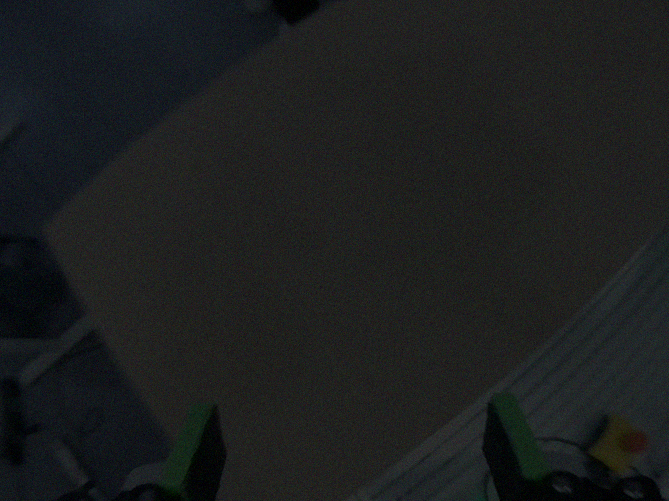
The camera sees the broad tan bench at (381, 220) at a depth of 63 cm.
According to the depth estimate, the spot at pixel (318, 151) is 65 cm from the camera.
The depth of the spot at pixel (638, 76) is 65 cm.
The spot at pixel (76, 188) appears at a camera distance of 164 cm.
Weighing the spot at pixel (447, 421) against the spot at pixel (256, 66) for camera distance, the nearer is the spot at pixel (447, 421).
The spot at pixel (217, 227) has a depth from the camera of 64 cm.
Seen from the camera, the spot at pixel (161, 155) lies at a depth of 67 cm.
